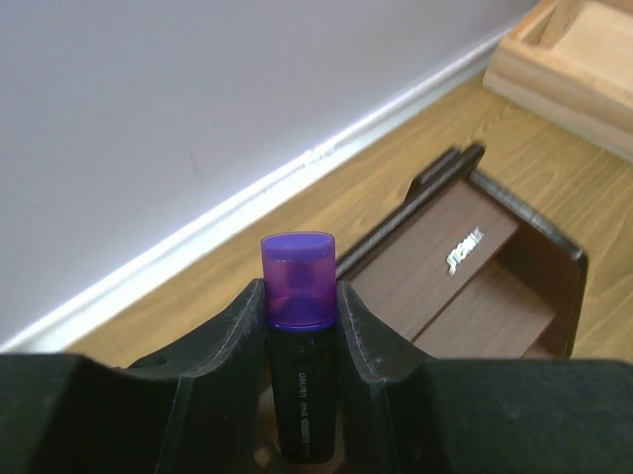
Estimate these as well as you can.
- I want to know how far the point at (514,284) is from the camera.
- 22.7 centimeters
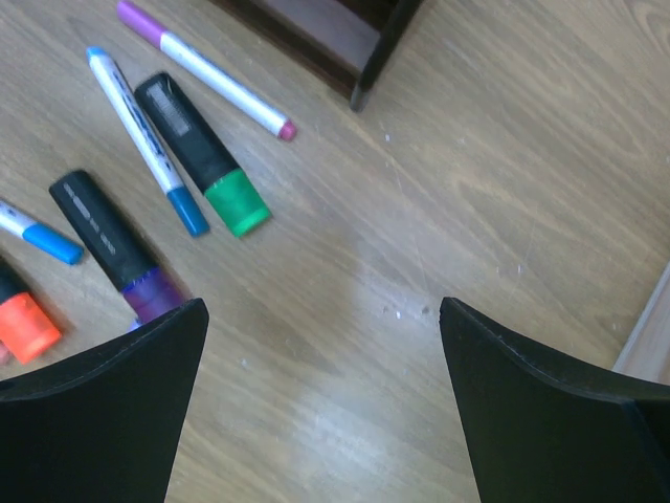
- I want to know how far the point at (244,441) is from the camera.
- 26.3 centimeters
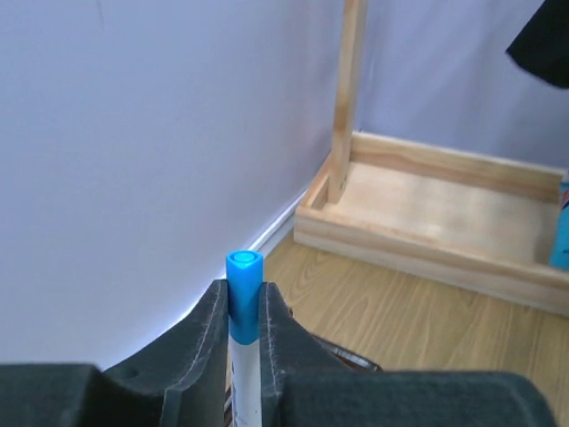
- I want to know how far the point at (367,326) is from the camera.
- 48.3 centimeters
